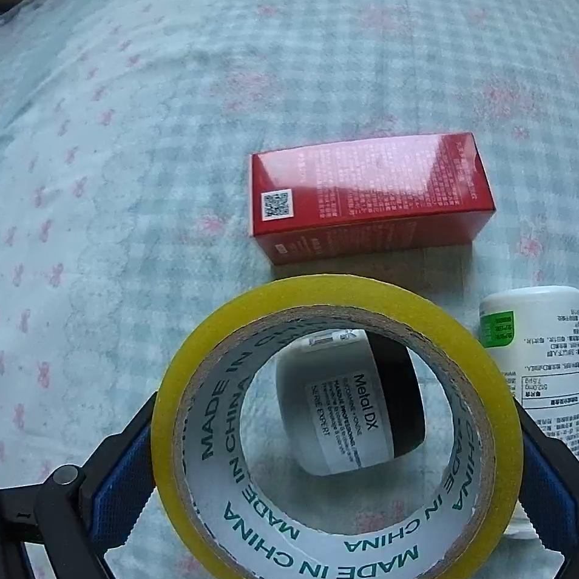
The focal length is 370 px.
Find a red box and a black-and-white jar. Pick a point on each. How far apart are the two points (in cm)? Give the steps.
Red box: at (369, 194), depth: about 15.4 cm
Black-and-white jar: at (351, 401), depth: about 12.4 cm
Offset in the image plane: about 7.9 cm
Depth offset = 15.4 - 12.4 = 3.0 cm
Total distance = sqrt(offset in the image plane^2 + depth offset^2) = sqrt(7.9^2 + 3.0^2) = 8.5 cm
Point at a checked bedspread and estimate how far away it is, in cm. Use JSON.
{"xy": [92, 176], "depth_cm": 20.7}
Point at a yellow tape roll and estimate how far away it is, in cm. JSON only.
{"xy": [335, 450], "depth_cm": 12.4}
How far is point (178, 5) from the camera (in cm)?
25.3
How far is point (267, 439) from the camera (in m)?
0.17
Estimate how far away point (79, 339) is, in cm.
18.1
